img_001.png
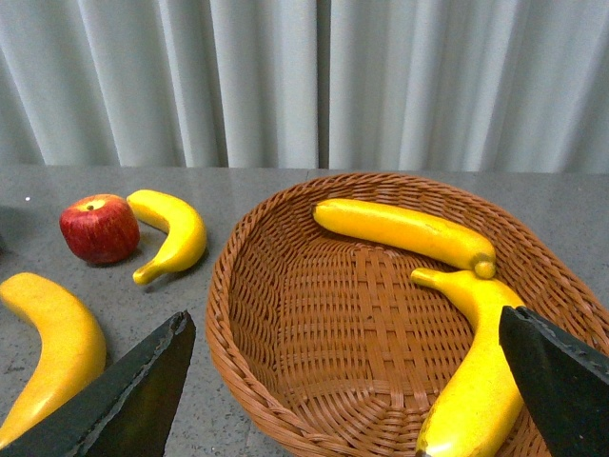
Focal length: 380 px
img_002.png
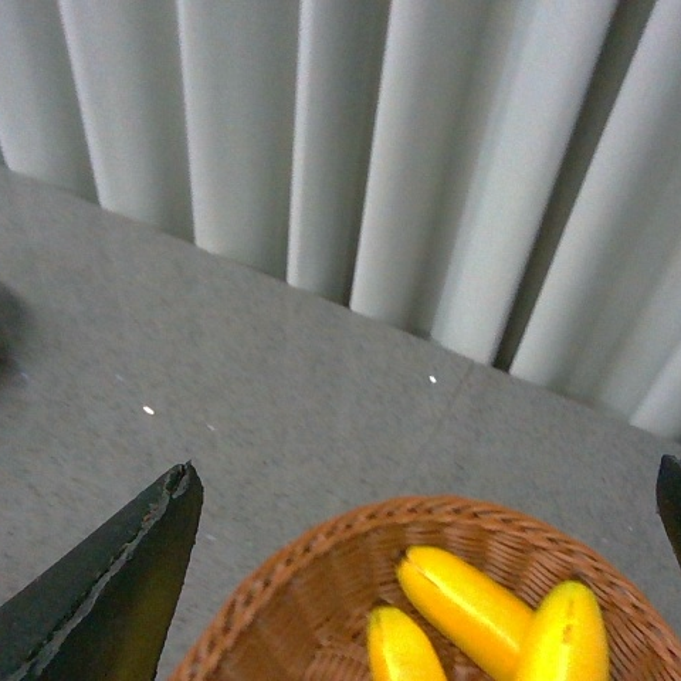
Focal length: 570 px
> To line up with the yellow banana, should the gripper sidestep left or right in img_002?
right
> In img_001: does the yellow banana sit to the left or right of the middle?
left
